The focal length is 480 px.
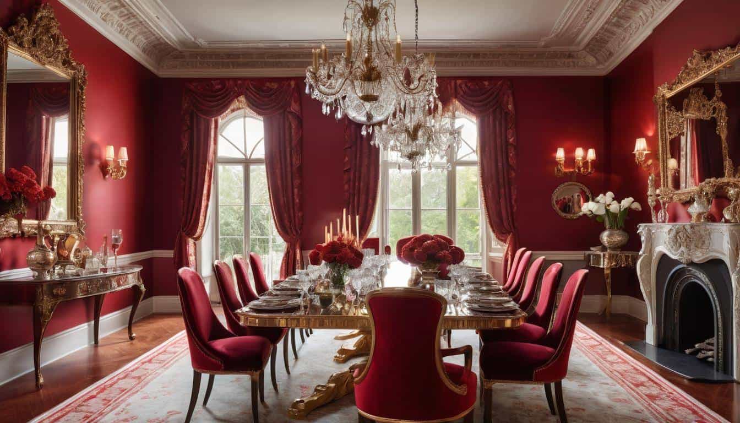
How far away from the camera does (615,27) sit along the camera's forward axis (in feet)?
18.8

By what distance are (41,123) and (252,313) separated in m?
3.04

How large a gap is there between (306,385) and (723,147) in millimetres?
3976

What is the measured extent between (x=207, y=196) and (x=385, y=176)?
2495mm

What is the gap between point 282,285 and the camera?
3.73 metres

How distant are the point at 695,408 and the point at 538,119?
4308mm

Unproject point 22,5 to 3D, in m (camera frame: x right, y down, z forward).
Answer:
(-2.96, -1.76, 4.12)

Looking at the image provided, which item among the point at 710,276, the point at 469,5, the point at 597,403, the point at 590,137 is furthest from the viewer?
the point at 590,137

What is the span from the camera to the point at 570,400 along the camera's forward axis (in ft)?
11.0

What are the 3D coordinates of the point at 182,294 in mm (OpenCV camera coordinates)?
(-1069, 472, 2762)

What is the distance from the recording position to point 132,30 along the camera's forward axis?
571 centimetres

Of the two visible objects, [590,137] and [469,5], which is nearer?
[469,5]

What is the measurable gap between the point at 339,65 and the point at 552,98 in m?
4.03

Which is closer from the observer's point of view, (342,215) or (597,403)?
(597,403)

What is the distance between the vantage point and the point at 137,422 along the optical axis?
3008 millimetres

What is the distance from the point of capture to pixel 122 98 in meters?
5.85

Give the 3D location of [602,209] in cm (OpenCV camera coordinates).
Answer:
(283, -3, 590)

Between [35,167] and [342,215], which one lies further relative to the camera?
[342,215]

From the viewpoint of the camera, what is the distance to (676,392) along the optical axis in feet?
11.4

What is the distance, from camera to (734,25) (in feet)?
13.0

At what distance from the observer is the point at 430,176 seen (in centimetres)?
691

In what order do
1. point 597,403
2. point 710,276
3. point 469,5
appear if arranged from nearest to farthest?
point 597,403, point 710,276, point 469,5

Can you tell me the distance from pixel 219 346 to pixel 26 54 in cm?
318
